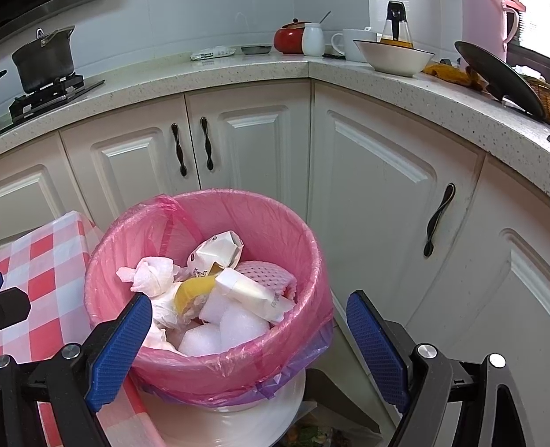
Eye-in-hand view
Q: does pixel 37,224 sit further than 1000 millimeters away from the lens
Answer yes or no.
A: no
Q: Compare the depth of the bin seen at 203,285 and pixel 157,73; which is closer to the camera?
A: Should be the bin seen at 203,285.
Q: Going by depth from the camera, is pixel 438,344 the nearer one relative to pixel 370,241? Answer yes or no.
A: yes
